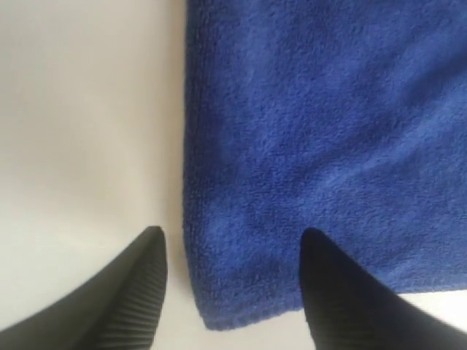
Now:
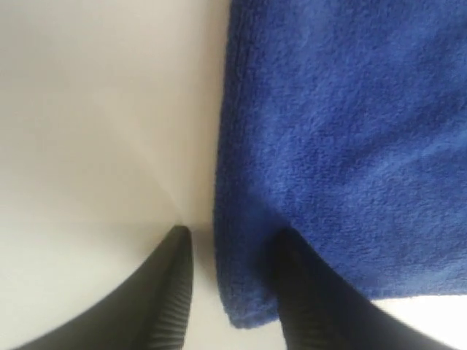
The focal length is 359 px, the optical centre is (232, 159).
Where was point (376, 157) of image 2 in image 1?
[324, 172]
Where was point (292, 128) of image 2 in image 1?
[247, 150]
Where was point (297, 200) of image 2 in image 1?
[257, 212]
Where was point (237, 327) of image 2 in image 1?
[210, 329]
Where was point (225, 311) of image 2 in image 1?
[199, 315]
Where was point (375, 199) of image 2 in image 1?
[327, 209]
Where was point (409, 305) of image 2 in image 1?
hidden
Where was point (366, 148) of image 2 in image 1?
[314, 164]
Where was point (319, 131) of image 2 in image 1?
[271, 152]
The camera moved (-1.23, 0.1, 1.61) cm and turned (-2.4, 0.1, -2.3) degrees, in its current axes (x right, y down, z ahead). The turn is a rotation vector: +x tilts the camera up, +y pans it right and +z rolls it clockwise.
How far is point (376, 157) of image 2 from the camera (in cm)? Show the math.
In image 1: (324, 172)
Lens distortion: small
Without the rotation = (324, 172) rotated by (2.4, -0.1, 2.3) degrees = (323, 161)
Parallax in x = 323 - 376 = -53 px
Pixels from centre = 323 - 232 = 91 px
Depth = (focal length × move right - pixels from centre × move ahead) / parallax = (359 × (-1.23) - 91 × 1.61) / (-53) = (-441.57 - 146.51) / (-53) = -588.08 / (-53) = 11.1 cm
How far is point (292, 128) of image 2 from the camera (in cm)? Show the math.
In image 1: (247, 150)
Lens distortion: small
Without the rotation = (247, 150) rotated by (2.4, -0.1, 2.3) degrees = (247, 136)
Parallax in x = 247 - 292 = -45 px
Pixels from centre = 247 - 232 = 15 px
Depth = (focal length × move right - pixels from centre × move ahead) / parallax = (359 × (-1.23) - 15 × 1.61) / (-45) = (-441.57 - 24.15) / (-45) = -465.72 / (-45) = 10.3 cm
